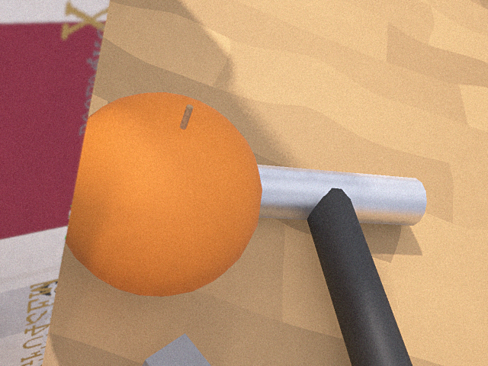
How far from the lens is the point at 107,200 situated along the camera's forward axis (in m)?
0.209

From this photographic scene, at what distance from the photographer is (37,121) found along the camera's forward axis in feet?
0.392

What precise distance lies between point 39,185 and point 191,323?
13.9 centimetres

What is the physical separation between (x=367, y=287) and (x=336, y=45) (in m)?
0.235

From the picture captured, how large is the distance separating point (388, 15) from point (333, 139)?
18.9cm

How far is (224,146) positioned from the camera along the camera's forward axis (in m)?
0.225

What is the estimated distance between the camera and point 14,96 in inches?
4.40

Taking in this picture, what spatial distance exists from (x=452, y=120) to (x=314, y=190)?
18.1 centimetres

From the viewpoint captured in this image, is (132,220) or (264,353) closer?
(132,220)

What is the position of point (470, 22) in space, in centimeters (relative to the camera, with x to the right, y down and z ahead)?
(20.7, -14.7, 55.2)

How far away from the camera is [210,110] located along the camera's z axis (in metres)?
0.239

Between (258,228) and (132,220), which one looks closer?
(132,220)

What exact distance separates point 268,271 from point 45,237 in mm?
154

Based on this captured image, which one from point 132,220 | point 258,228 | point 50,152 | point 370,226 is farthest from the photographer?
point 370,226

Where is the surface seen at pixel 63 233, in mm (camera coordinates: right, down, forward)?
(-46, 13, 153)

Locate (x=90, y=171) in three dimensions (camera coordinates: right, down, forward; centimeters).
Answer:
(-5.4, -0.4, 21.2)

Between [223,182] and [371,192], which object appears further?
[371,192]

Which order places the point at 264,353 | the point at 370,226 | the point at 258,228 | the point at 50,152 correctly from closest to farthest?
the point at 50,152, the point at 264,353, the point at 258,228, the point at 370,226

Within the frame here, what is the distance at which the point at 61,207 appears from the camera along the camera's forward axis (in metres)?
0.144

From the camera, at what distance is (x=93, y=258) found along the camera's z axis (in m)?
0.220

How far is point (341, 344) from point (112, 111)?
0.146m

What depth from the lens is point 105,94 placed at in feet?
1.095

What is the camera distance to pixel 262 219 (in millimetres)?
310
